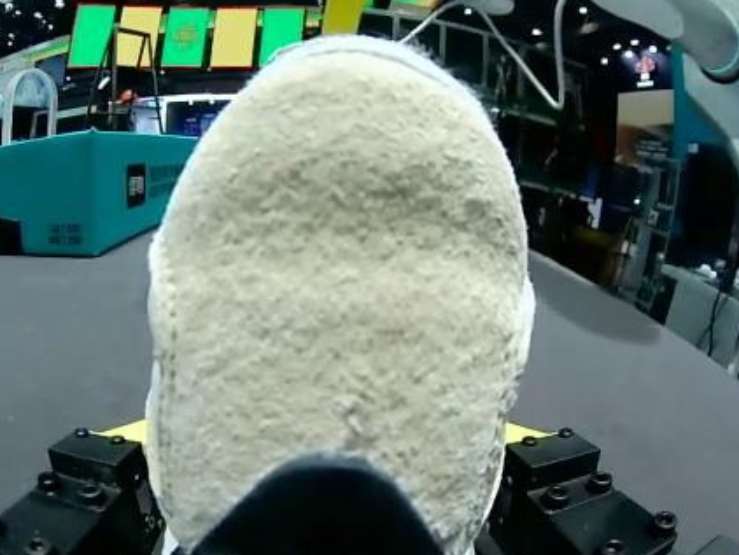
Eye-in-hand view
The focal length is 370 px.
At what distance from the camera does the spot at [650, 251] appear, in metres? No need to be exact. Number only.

1.8

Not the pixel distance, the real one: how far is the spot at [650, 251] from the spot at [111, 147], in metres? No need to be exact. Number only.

2.5

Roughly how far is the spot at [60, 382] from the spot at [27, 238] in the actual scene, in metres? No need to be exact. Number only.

0.3

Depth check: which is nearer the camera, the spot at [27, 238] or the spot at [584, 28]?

spot at [27, 238]

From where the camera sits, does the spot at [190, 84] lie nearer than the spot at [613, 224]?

No

